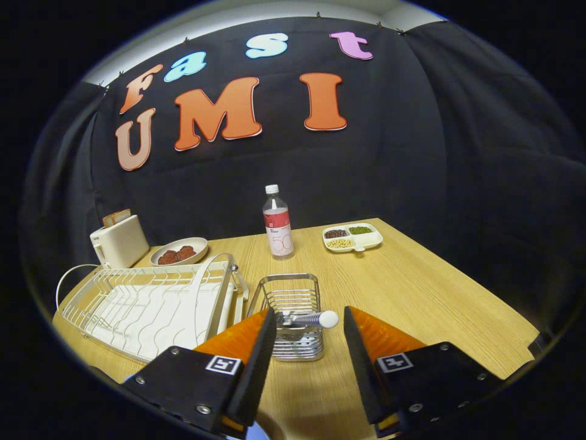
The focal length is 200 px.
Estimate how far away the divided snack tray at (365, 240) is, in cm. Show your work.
Actual span ~ 14.5 cm
Edges: (323, 242), (380, 234)
Apparent span = sqrt((380 - 323)**2 + (242 - 234)**2) = 58 px
Distance = focal length * actual span / apparent span = 200 * 14.5 / 58 = 50.0 cm
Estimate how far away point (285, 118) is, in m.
0.583
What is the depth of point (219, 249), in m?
0.527
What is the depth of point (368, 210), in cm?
72.5
